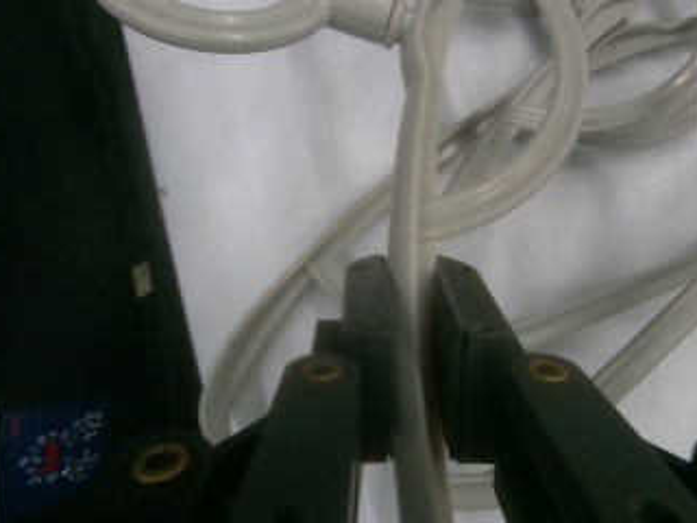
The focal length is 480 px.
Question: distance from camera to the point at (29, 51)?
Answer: 9.7 in

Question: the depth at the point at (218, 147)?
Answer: 7.9 in

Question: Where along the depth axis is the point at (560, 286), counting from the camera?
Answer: 7.4 in

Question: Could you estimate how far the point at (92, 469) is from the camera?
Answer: 9.4 in

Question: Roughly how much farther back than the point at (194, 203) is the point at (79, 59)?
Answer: 2.2 in

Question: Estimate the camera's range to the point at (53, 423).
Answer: 9.0 in

